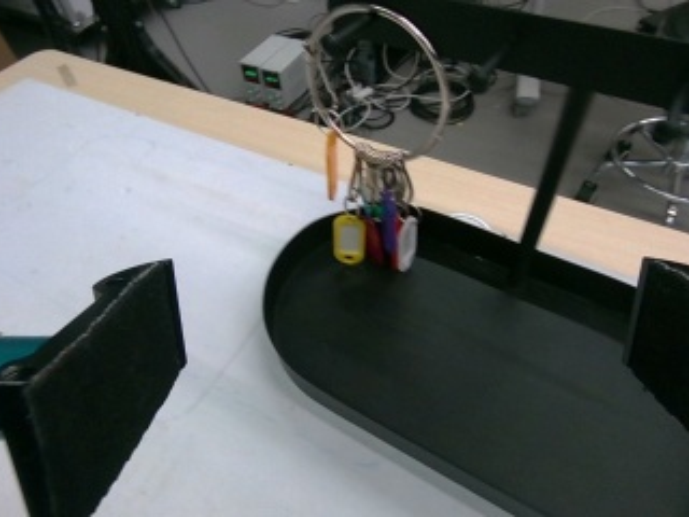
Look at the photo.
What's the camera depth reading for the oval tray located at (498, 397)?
28.4 centimetres
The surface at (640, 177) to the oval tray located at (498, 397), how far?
124.2 centimetres
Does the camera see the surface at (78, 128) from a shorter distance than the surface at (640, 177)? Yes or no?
yes
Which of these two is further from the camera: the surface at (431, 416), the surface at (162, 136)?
the surface at (162, 136)
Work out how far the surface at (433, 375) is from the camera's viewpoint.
29.5 centimetres
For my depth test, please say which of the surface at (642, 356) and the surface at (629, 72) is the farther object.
the surface at (629, 72)
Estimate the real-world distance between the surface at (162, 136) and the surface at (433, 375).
36.1 centimetres
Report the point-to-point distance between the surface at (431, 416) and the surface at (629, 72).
20.3 centimetres
